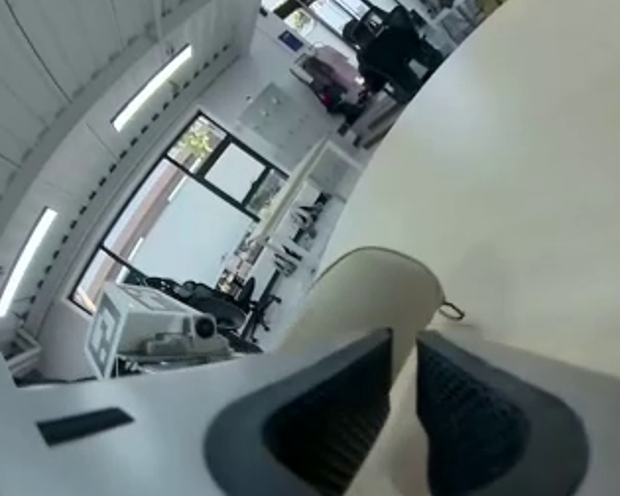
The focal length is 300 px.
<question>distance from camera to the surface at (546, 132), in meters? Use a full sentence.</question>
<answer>The distance between the lens and the surface at (546, 132) is 0.19 m.</answer>
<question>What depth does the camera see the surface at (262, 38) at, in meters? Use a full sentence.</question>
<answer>Looking through the camera, the surface at (262, 38) is about 4.75 m away.</answer>
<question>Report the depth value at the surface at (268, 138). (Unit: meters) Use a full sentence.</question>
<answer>The surface at (268, 138) has a depth from the camera of 4.50 m.</answer>
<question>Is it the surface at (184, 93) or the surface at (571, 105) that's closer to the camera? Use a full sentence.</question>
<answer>For the surface at (184, 93) versus the surface at (571, 105), closer to the camera is the surface at (571, 105).</answer>
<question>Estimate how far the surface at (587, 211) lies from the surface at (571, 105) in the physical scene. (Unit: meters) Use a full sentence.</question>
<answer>The surface at (587, 211) lies at a distance from the surface at (571, 105) of about 0.12 m.</answer>
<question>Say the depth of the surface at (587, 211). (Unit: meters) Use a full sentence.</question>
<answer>The surface at (587, 211) is at a depth of 0.13 m.</answer>
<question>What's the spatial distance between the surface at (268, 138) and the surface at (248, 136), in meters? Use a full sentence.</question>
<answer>The surface at (268, 138) and the surface at (248, 136) sit about 0.55 m from each other.</answer>
